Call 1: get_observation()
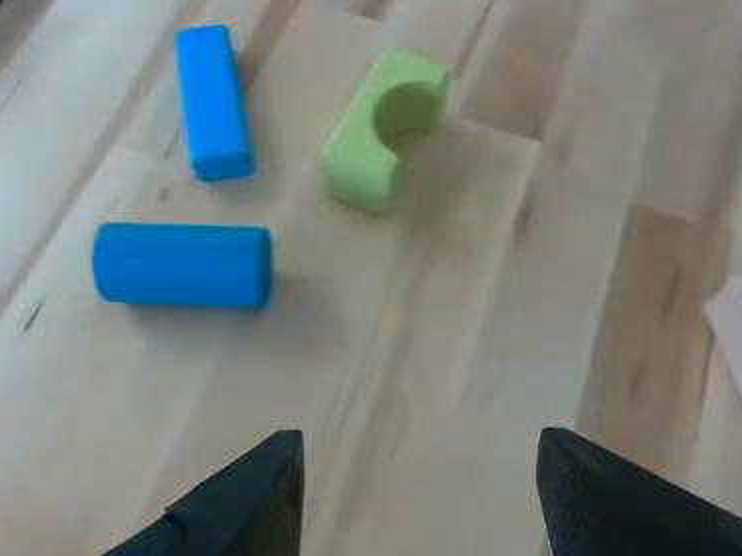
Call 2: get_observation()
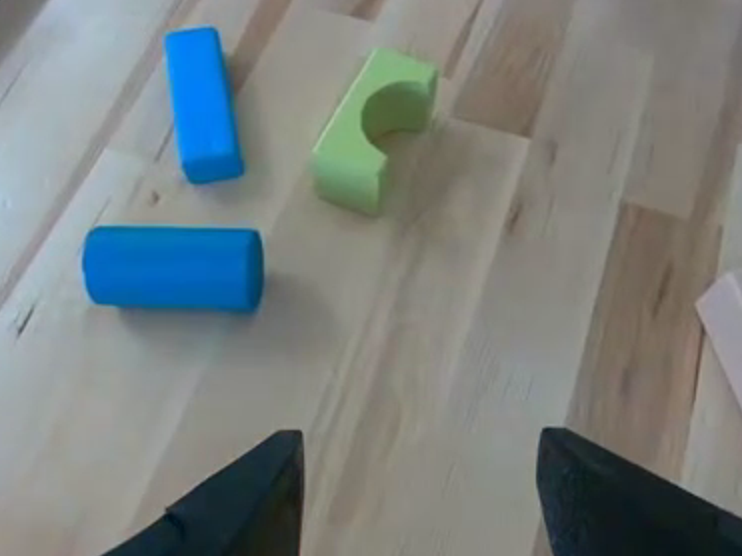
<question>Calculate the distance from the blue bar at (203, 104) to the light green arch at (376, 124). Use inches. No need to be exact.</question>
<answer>About 3 inches apart.</answer>
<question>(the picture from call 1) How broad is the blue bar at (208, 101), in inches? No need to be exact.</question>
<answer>It measures about 1 inch.</answer>
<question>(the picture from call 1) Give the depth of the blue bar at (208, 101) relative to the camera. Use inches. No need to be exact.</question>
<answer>11 inches.</answer>
